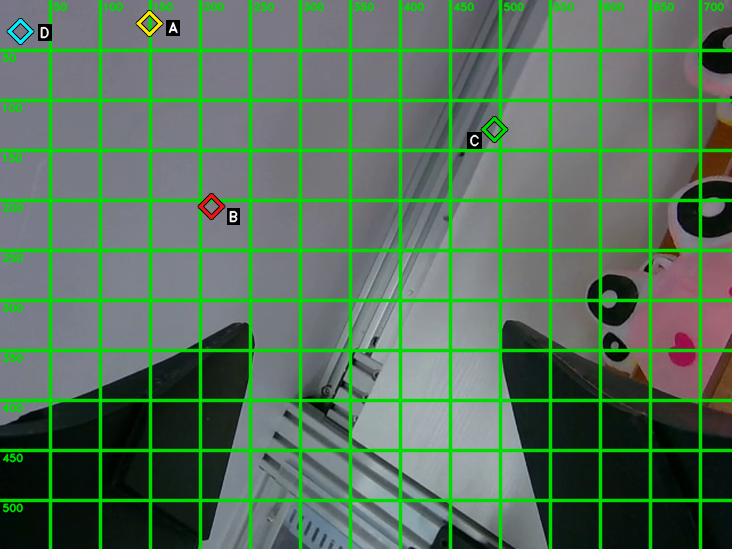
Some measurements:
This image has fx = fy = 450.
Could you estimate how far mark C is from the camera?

481 mm.

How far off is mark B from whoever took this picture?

299 mm.

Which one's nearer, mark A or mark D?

Mark D.

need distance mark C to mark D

413 mm.

